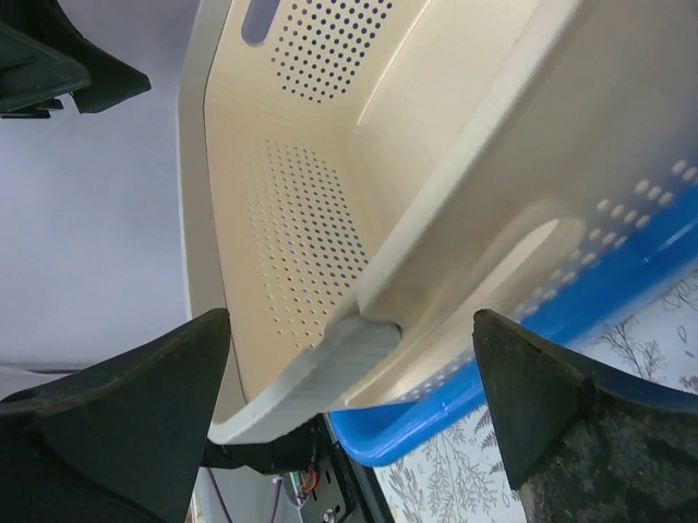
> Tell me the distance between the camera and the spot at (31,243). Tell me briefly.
The depth is 55.9 centimeters.
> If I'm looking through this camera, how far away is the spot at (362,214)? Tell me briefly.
Around 42.9 centimeters.
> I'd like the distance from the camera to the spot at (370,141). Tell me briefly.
I'd estimate 46.5 centimeters.
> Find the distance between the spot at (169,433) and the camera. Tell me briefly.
Around 10.1 centimeters.
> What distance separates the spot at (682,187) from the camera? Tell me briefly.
Approximately 15.0 centimeters.
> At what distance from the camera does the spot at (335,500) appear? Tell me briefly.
Maybe 46.5 centimeters.
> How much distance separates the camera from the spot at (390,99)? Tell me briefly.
The depth is 44.4 centimeters.
